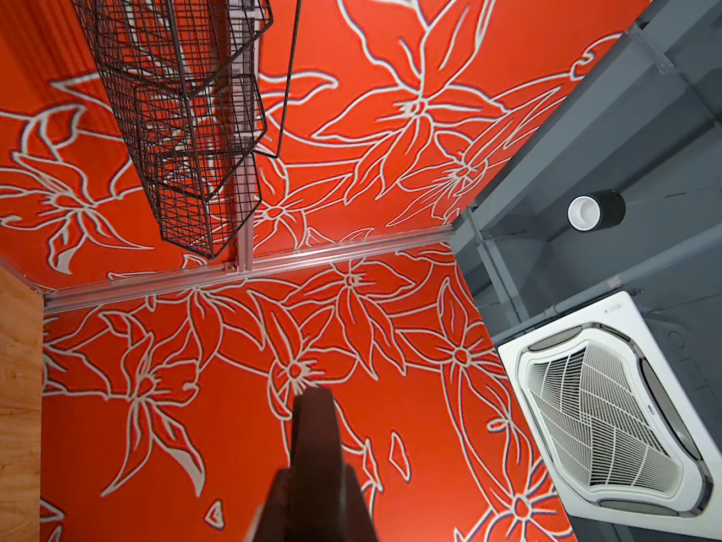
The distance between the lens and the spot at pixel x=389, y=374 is 829 mm.
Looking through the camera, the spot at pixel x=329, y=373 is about 793 mm away.
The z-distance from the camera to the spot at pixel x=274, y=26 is 384 mm.
